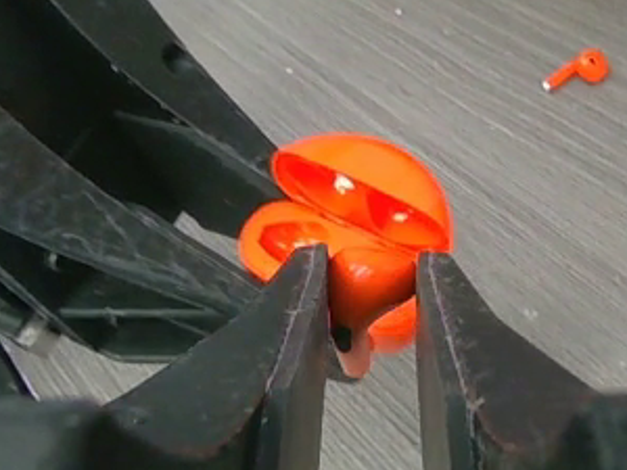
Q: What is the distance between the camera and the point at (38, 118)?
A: ~0.203 metres
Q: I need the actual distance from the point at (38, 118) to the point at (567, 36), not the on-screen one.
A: ~0.307 metres
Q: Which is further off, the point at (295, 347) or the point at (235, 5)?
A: the point at (235, 5)
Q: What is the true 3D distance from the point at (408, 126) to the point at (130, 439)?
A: ~0.397 metres
